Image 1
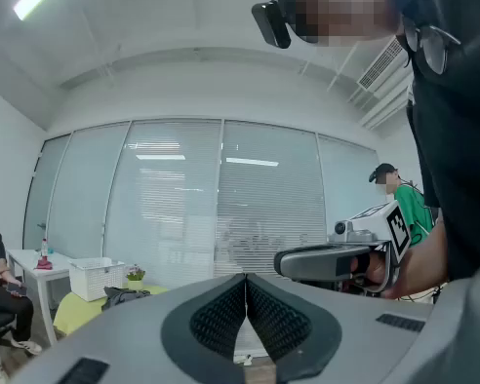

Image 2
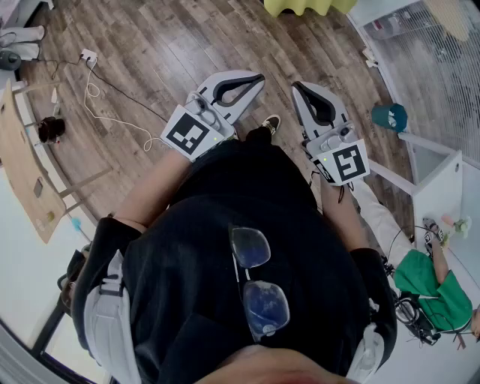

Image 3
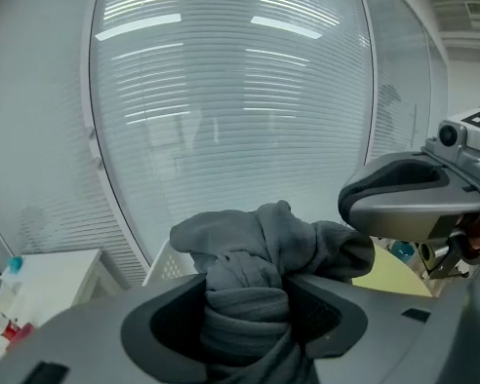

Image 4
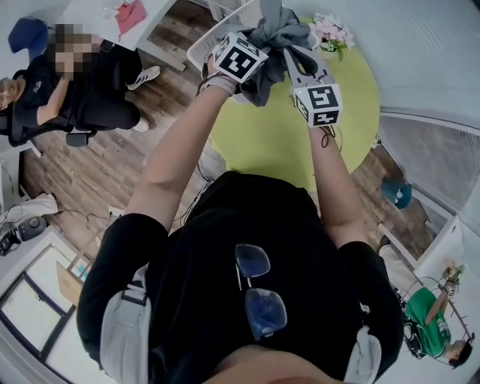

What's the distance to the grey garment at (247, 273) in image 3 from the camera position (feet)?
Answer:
0.3 feet
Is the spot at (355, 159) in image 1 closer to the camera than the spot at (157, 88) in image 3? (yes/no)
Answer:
No
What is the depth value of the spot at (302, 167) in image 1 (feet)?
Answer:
4.9 feet
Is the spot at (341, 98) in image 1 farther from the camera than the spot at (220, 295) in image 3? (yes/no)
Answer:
Yes
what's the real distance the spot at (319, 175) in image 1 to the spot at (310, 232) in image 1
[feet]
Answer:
2.1 feet
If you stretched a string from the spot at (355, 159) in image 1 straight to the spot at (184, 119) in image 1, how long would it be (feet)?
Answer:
7.1 feet
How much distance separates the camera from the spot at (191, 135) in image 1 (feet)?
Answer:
4.9 feet
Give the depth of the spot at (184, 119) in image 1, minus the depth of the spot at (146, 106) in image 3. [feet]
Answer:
3.8 feet
